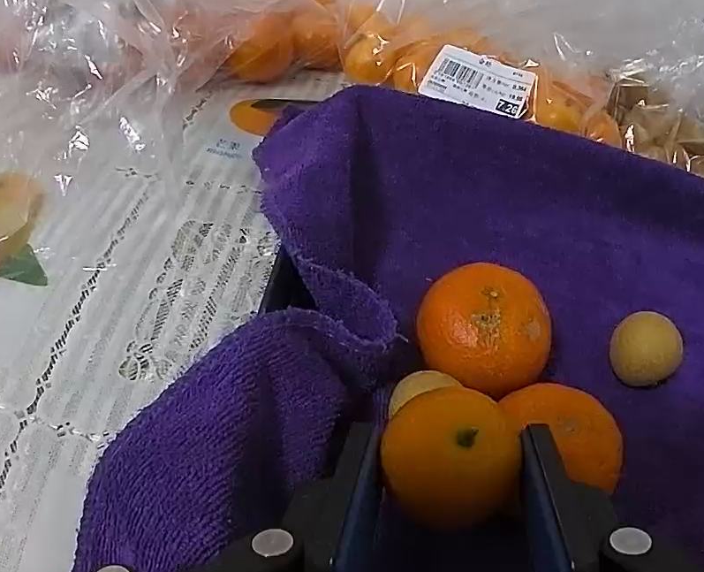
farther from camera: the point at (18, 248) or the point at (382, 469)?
point at (18, 248)
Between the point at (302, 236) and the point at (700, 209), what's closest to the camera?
point at (302, 236)
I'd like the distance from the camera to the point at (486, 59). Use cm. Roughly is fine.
28
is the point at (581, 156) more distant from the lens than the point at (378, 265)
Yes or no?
yes
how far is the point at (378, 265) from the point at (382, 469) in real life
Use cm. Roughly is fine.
10
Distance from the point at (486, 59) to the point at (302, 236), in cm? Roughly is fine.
19
